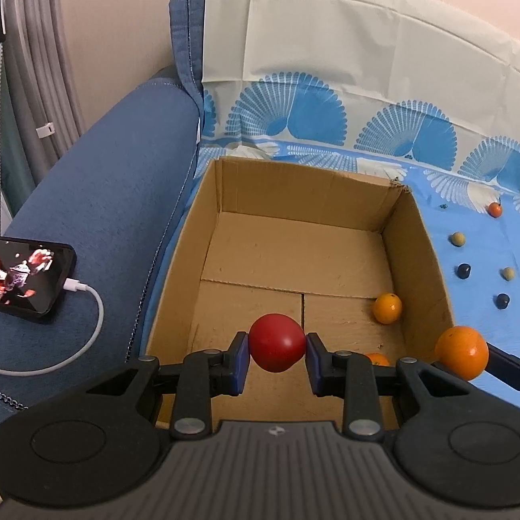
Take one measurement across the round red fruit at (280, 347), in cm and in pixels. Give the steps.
Real size ≈ 2.7 cm
Endpoints: (257, 319), (294, 364)
Apparent size = √((294 − 257)² + (364 − 319)²) = 58 px
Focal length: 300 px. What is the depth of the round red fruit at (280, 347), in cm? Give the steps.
Distance = focal length × real size / apparent size = 300 × 2.7 / 58 = 14.0 cm
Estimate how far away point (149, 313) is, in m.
0.341
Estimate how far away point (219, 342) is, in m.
0.329
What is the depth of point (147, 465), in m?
0.045
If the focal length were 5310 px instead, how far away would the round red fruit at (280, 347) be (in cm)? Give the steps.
Distance = focal length × real size / apparent size = 5310 × 2.7 / 58 = 247.2 cm
